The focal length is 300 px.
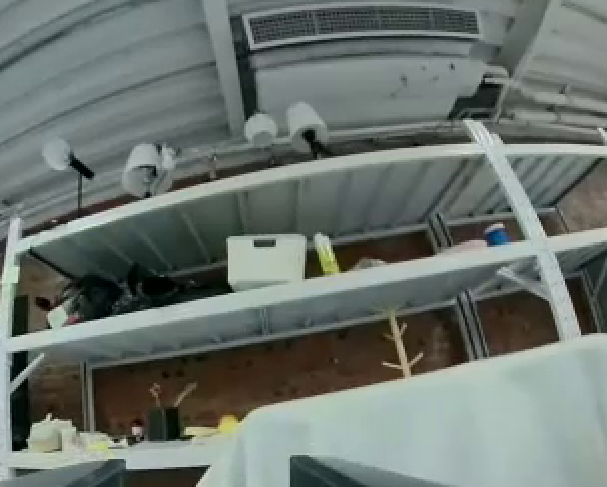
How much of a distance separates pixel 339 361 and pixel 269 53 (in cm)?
151.2

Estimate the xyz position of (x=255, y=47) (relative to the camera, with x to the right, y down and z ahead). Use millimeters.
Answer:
(-170, -905, 1325)

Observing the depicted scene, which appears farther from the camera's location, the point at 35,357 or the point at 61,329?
the point at 35,357

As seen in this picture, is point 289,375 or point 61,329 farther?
point 289,375

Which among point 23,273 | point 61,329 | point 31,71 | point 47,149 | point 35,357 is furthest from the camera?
point 23,273

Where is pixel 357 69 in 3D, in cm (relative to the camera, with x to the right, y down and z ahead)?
(30.7, -89.9, 157.7)

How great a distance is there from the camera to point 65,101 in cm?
139.8

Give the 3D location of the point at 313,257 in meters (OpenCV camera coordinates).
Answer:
(0.054, 0.072, 1.628)

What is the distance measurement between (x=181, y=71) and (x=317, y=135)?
3.128ft

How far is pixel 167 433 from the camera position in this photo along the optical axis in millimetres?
779

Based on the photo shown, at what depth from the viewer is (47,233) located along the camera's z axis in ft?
2.983

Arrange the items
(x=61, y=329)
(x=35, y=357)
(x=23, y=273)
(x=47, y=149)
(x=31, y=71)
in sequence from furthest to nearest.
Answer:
(x=23, y=273) > (x=31, y=71) > (x=47, y=149) > (x=35, y=357) > (x=61, y=329)

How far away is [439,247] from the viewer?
1.649 meters

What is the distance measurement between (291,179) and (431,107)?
136.3 cm

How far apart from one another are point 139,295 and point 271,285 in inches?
15.78

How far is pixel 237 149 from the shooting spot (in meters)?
1.767

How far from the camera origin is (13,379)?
708 millimetres

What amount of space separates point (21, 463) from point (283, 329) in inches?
47.54

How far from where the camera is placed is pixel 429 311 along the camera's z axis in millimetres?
1555

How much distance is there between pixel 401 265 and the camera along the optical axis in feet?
3.056

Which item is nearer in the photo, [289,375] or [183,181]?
[289,375]

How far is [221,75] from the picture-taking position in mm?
1496

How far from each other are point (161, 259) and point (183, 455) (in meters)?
0.953
